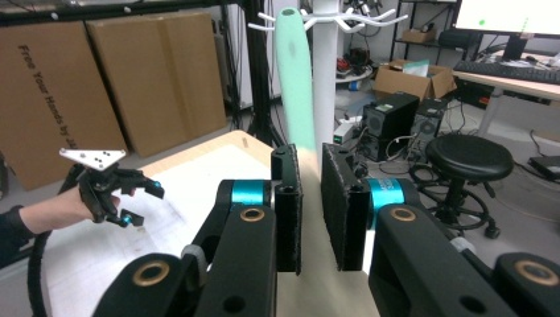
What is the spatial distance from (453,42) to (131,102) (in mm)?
2723

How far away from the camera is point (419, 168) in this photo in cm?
183.0

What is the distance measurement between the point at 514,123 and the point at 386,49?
1.541 meters

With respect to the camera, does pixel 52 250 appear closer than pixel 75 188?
No

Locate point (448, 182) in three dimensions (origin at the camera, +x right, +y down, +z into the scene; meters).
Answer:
(0.956, 0.140, 1.618)

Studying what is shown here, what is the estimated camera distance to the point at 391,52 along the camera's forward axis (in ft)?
10.625

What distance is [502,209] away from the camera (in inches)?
60.12

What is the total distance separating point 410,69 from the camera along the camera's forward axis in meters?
2.601

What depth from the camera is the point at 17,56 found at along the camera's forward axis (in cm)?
146.7

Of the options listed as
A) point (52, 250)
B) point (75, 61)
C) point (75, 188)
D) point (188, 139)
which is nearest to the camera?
point (75, 188)

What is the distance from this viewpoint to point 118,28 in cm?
163.6

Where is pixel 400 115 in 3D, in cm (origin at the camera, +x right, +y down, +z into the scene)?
(75.9, -26.7, 179.3)

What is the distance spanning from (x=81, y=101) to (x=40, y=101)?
0.193 meters

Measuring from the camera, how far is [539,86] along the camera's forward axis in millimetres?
1165

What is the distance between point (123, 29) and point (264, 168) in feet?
4.773

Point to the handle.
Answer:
(295, 79)

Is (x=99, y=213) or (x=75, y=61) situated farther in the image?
(x=75, y=61)

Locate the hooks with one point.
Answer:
(317, 17)

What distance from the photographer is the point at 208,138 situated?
7.597 ft
